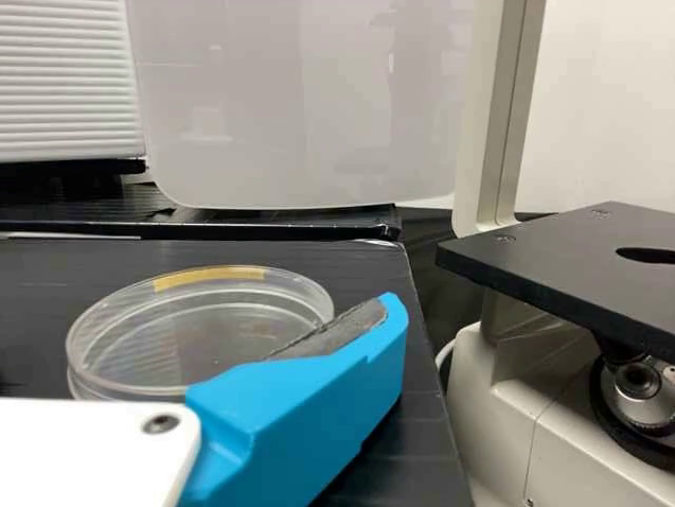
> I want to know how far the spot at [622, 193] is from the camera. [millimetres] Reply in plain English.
The estimated depth of the spot at [622, 193] from the camera is 835 millimetres.
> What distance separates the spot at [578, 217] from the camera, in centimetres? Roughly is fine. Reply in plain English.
The spot at [578, 217] lies at roughly 32 centimetres from the camera.
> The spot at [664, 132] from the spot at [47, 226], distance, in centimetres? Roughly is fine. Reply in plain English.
The segment joining the spot at [664, 132] and the spot at [47, 226] has a length of 80 centimetres.
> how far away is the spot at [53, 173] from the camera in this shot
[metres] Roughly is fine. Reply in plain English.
Along the camera's viewing axis, the spot at [53, 173] is 0.54 metres out.
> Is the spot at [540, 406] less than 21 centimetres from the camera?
No
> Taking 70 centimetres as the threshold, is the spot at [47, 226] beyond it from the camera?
No
